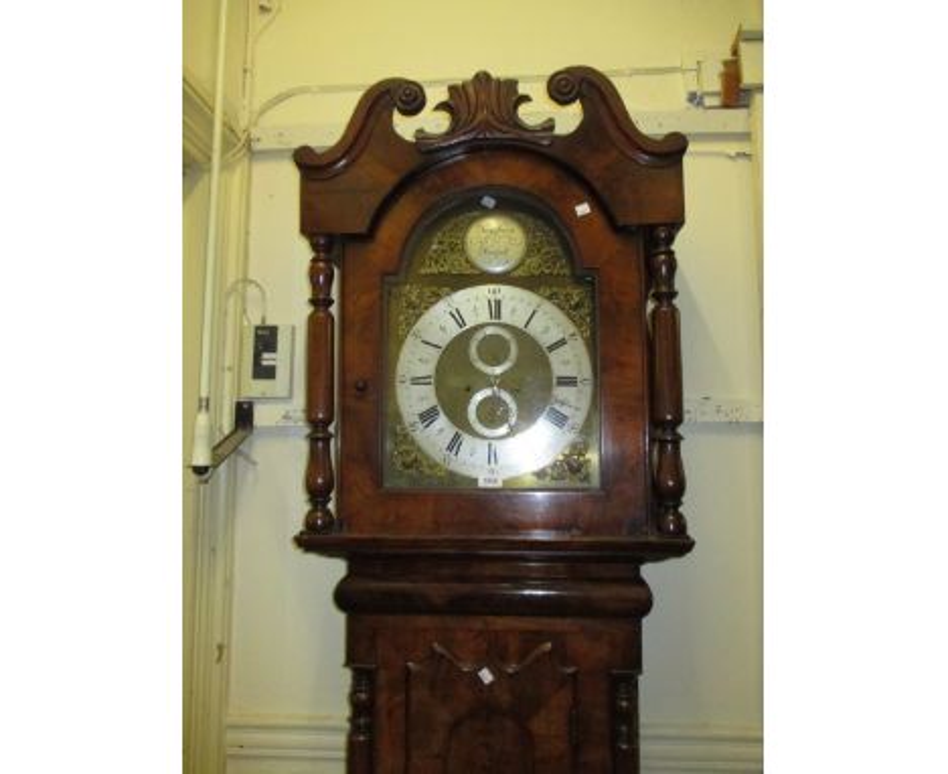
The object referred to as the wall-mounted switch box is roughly 138 mm long.
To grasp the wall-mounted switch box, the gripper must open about 95 mm.
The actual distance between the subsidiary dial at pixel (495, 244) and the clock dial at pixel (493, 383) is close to 218 mm.
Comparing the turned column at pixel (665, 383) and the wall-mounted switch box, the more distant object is the wall-mounted switch box.
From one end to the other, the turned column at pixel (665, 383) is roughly 446 mm.
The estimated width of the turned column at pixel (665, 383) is 41 mm.
